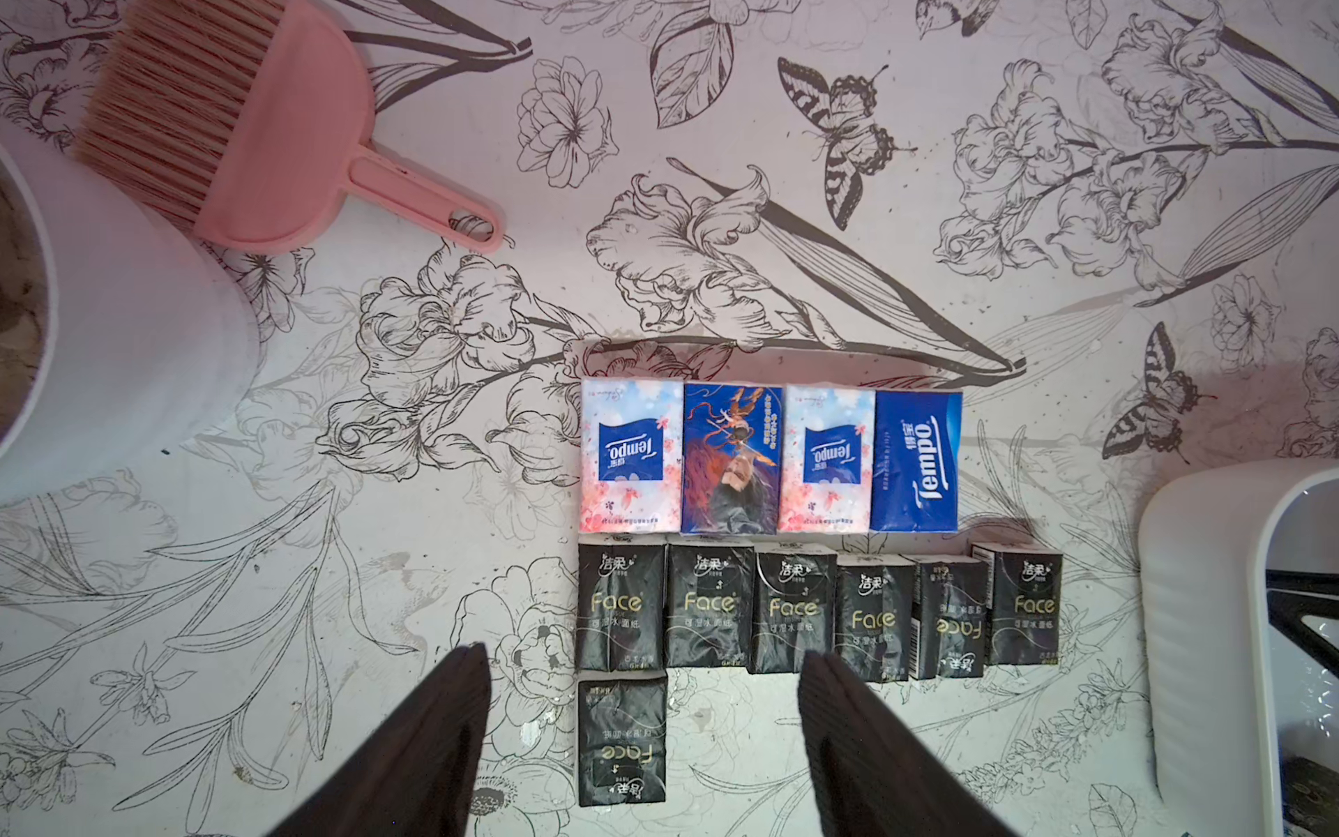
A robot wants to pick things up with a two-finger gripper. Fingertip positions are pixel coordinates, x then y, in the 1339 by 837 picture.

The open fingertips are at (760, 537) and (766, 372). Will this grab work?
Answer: Yes

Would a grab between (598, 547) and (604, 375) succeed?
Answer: No

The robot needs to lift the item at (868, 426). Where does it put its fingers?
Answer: [[765, 539], [769, 370]]

